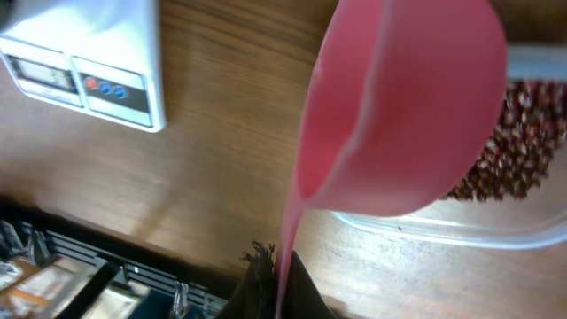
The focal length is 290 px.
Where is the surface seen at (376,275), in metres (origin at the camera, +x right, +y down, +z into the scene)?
(0.110, 0.134, 0.332)

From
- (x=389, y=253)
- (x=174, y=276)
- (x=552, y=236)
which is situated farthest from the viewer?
(x=174, y=276)

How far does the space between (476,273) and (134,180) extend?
1.282 ft

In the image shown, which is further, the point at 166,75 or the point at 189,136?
the point at 189,136

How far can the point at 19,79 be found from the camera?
0.898 feet

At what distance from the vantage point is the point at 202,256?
15.44 inches

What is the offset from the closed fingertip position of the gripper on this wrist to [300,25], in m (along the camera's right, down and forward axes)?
(0.014, -0.131, 0.112)

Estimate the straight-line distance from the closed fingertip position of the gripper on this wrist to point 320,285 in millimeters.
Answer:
304

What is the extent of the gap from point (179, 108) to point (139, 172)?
0.362 feet

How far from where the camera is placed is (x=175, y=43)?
23.6 centimetres

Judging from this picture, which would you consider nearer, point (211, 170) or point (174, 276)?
point (211, 170)

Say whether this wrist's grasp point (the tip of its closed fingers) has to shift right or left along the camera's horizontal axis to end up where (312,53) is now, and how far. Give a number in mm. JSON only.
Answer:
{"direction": "right", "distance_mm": 24}

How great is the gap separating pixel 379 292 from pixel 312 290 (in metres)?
0.33

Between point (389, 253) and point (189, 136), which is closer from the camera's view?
point (189, 136)

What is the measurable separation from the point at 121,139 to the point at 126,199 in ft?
0.31

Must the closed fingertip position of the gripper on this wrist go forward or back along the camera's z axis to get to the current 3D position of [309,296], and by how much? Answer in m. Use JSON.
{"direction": "back", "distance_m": 0.032}

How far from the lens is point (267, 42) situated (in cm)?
21.9

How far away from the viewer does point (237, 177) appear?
0.30m

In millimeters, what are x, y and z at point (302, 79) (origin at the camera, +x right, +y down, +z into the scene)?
(17, -63, 228)

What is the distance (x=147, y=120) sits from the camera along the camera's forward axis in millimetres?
265

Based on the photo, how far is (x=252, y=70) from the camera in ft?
0.77

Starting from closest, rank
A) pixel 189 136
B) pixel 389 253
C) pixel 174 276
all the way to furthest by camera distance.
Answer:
pixel 189 136, pixel 389 253, pixel 174 276

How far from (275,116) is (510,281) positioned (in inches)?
11.41

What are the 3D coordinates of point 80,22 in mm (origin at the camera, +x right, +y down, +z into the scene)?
(-151, -103, 214)

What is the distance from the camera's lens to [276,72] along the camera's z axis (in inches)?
9.04

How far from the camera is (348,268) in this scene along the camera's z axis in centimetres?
33.6
